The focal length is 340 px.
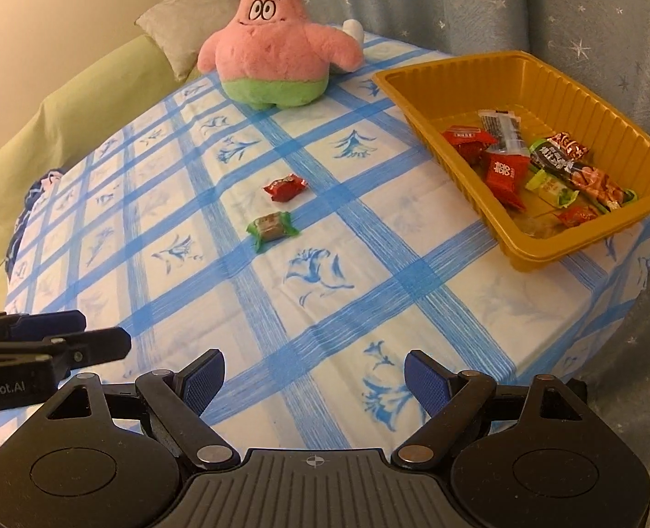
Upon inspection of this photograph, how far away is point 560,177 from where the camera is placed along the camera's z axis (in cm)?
25.1

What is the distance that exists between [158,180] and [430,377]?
0.461 metres

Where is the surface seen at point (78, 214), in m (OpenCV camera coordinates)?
(-0.421, -0.088, 0.473)

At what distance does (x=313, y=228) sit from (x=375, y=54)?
423mm

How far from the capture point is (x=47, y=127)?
1.045 meters

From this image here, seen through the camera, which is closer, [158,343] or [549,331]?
[549,331]

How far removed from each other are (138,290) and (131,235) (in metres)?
0.102

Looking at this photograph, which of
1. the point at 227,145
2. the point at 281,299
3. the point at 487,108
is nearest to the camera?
the point at 281,299

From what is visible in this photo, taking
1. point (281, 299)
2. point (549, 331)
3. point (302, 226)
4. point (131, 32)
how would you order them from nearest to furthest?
point (549, 331) < point (281, 299) < point (302, 226) < point (131, 32)

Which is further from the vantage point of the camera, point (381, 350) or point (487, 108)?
point (487, 108)

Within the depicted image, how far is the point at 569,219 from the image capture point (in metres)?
0.217

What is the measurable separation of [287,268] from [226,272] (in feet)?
0.203

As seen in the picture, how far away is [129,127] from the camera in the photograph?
635 millimetres

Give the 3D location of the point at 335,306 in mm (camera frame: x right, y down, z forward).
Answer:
(8, 31, 246)

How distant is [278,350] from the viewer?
240 mm

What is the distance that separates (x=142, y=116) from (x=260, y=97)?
1.337 ft

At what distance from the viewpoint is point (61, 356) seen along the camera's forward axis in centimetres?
12.6

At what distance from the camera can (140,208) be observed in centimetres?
41.4

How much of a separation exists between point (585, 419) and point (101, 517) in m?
0.099

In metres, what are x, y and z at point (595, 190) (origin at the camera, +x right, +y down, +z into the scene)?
(0.235, -0.065, 0.223)

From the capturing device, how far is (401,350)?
0.213 meters

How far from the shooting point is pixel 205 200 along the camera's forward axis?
375mm

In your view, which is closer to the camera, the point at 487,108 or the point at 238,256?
the point at 238,256
